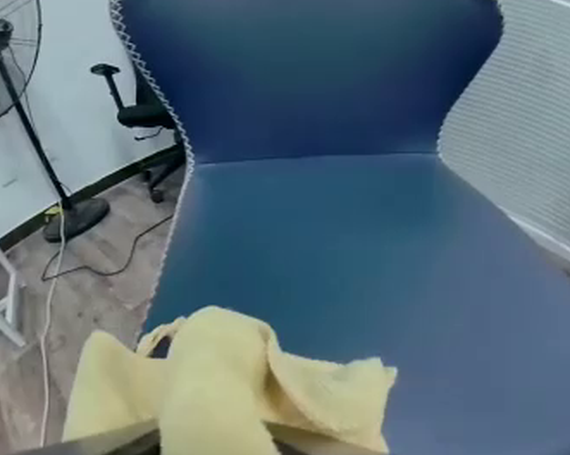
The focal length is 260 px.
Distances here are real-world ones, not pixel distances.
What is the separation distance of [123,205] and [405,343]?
144.2 centimetres

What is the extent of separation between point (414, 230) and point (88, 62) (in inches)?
69.98

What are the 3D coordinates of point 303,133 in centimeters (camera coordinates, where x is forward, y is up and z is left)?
(34.7, 12.2, -2.7)

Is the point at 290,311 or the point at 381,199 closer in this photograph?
the point at 290,311

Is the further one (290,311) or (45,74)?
(45,74)

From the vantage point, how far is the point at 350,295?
0.177m

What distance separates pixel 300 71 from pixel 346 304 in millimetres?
272

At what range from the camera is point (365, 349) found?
141 millimetres

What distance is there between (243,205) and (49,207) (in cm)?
156.8

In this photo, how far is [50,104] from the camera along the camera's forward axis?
1.036 meters

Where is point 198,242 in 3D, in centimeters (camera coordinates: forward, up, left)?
(21.8, -1.1, 7.4)

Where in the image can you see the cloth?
(216,390)

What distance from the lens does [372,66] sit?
0.315m

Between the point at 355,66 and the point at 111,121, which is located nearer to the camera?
the point at 355,66

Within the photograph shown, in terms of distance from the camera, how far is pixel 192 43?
0.260 metres

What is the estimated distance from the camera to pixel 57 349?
0.500 m

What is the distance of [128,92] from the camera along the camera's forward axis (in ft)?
4.580

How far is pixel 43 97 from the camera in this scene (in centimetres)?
99.3
